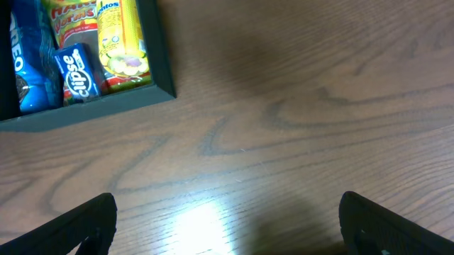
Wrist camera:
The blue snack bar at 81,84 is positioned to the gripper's left.
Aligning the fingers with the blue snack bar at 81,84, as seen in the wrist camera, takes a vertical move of 3 mm up.
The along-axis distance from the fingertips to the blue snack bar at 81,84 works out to 195 mm.
